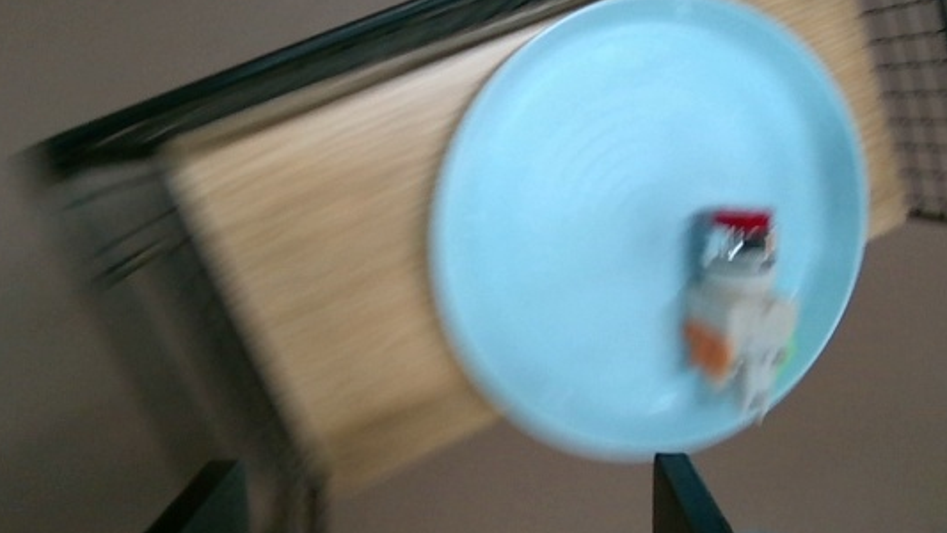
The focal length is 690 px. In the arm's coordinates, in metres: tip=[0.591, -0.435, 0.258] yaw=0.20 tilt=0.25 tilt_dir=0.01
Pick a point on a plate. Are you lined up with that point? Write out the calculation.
Plate: at (656, 107)
Where the gripper would land: (403, 333)
Error right in the picture ≈ 0.105 m
Error up in the picture ≈ 0.087 m
Picture right, in the arm's axes = (cos(yaw), sin(yaw)) = (cos(0.20), sin(0.20)) = (0.980, 0.199)
Picture up, in the arm's axes = (-sin(yaw), cos(yaw)) = (-0.199, 0.980)
Move = error right × picture right + error up × picture up = 0.105 × (0.980, 0.199) + 0.087 × (-0.199, 0.980) = (0.086, 0.106) m
Target = tip + move = (0.591, -0.435) + (0.086, 0.106) = (0.677, -0.329) m
Distance to move = √(0.086² + 0.106²) = 0.136 m
Lined up (within 0.02 m)? 0.136 ≥ 0.02, so no
